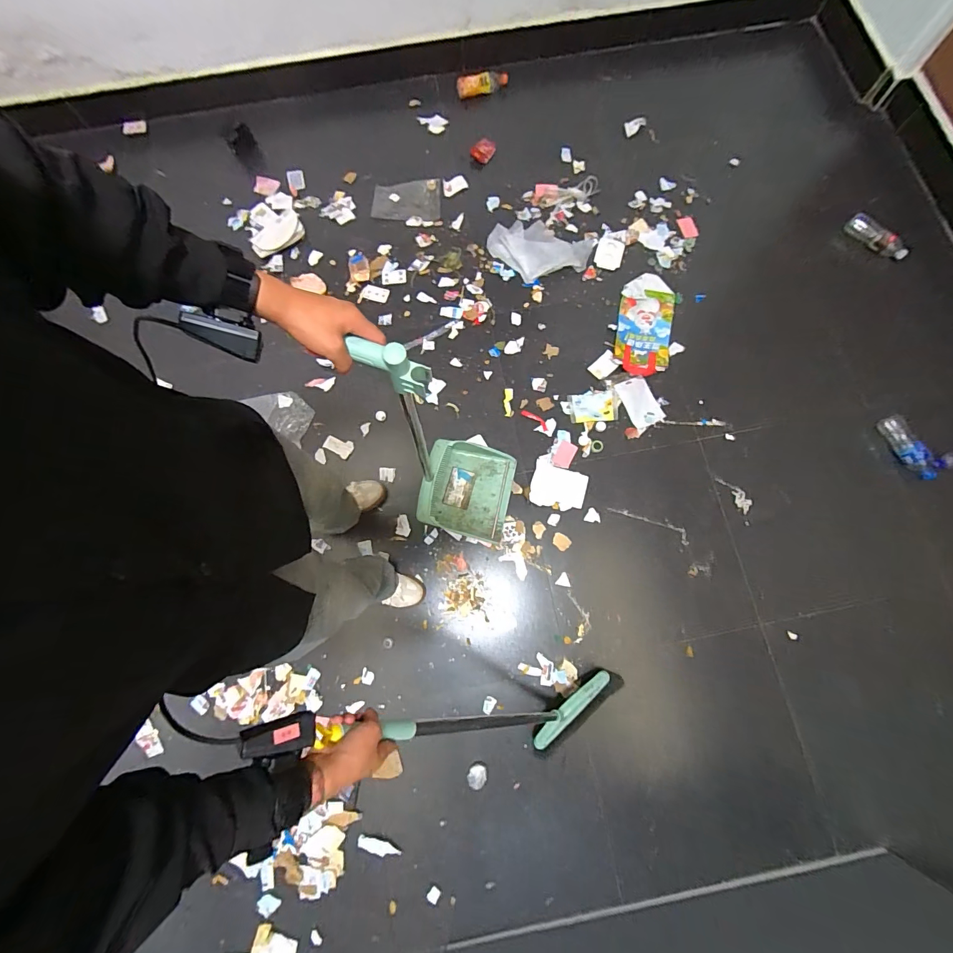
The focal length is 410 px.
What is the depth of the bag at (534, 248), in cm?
154.0
